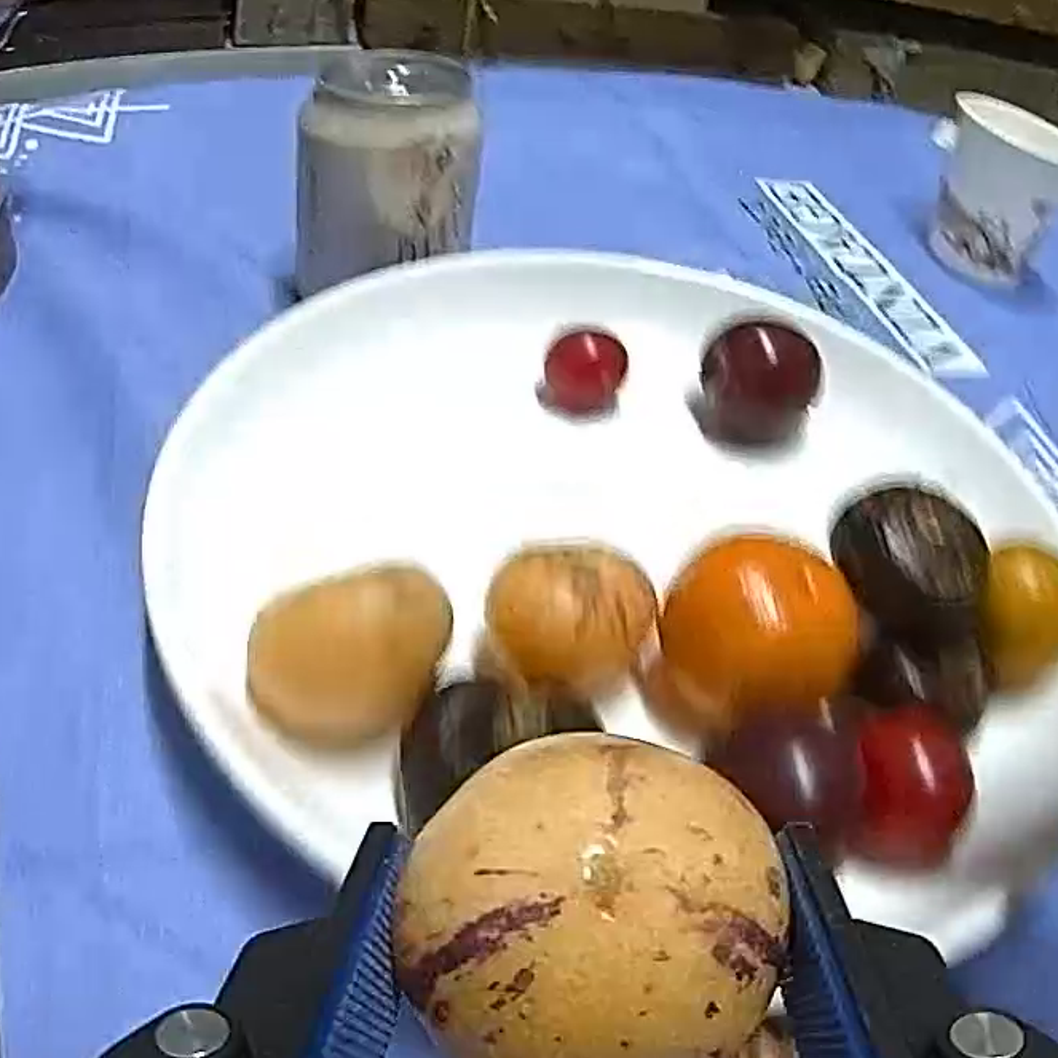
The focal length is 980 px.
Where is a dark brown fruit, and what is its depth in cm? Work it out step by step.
Pixel: (904, 546)
Edge pixels: (910, 484), (910, 639)
Apparent size = 639 - 484 = 155 px
Actual size ~ 3.8 cm
Distance = focal length * actual size / apparent size = 980 * 3.8 / 155 = 24.0 cm
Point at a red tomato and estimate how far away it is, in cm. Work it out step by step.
Pixel: (921, 784)
Edge pixels: (912, 867), (919, 707)
Apparent size = sqrt((919 - 912)**2 + (867 - 707)**2) = 160 px
Actual size ~ 3.5 cm
Distance = focal length * actual size / apparent size = 980 * 3.5 / 160 = 21.4 cm
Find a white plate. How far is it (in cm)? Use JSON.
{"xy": [380, 425], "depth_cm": 28.5}
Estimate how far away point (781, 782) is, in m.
0.185
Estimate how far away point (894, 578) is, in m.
0.223
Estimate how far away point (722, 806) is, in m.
0.104
